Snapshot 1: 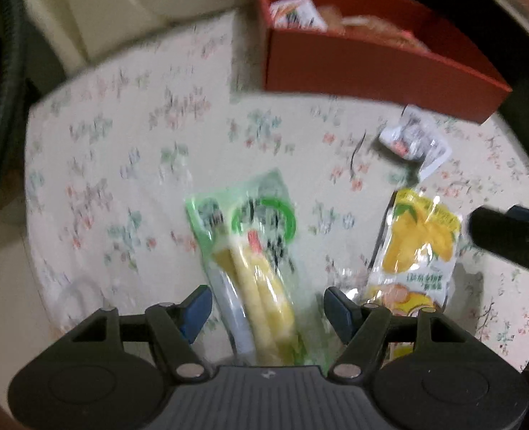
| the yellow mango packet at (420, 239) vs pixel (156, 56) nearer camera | The yellow mango packet at (420, 239) |
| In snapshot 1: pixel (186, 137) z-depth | 8.0 in |
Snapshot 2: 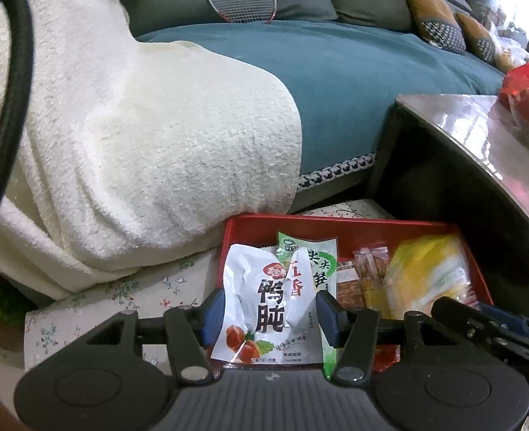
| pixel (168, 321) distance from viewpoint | 3.4 in |
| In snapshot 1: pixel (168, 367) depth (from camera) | 2.3 in |
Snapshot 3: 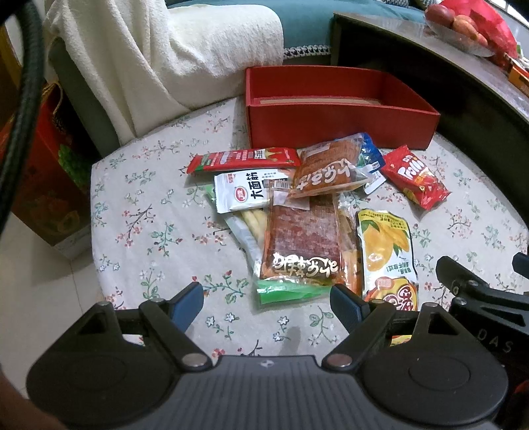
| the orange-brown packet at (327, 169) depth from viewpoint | 8.9 in |
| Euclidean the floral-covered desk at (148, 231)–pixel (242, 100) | 12.0 in |
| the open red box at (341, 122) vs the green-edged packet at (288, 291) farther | The open red box |
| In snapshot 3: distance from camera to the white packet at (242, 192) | 10.1 in |
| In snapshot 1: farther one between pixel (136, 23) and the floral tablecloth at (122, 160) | Pixel (136, 23) |
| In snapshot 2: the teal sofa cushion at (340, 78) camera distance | 11.2 in |
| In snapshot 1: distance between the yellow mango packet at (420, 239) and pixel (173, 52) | 11.9 in |
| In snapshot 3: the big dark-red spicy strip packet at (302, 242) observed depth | 8.7 in |
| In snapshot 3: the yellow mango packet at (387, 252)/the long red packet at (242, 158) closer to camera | The yellow mango packet |
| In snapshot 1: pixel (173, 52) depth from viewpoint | 9.6 in |
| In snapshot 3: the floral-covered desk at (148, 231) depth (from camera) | 10.2 in |
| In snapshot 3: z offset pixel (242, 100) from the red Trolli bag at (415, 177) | 5.5 in |
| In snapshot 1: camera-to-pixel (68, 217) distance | 6.8 in |
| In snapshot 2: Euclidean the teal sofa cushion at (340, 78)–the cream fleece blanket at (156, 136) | 8.8 in |
